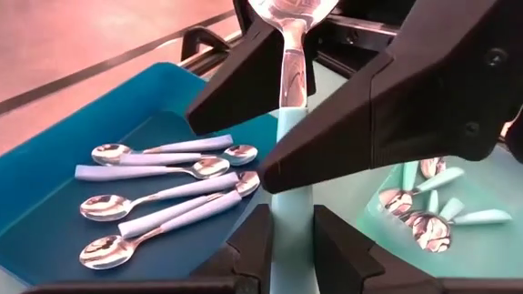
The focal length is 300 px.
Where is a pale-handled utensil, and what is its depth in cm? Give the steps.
Pixel: (107, 207)
Opposite edges: (80, 212), (231, 186)
Apparent span = √((231 − 80)² + (212 − 186)²) = 153 px
Physical span ≈ 14.9 cm
Depth = focal length × physical span ÷ apparent span = 300 × 14.9 ÷ 153 = 29.2 cm
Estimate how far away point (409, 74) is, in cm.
8.0
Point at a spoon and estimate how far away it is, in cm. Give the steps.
Pixel: (109, 251)
Opposite edges: (81, 263), (241, 199)
Apparent span = √((241 − 81)² + (263 − 199)²) = 172 px
Physical span ≈ 15.8 cm
Depth = focal length × physical span ÷ apparent span = 300 × 15.8 ÷ 172 = 27.6 cm
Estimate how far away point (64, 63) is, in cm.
167.1
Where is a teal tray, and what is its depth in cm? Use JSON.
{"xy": [32, 232], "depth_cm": 25.8}
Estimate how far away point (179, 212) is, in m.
0.29
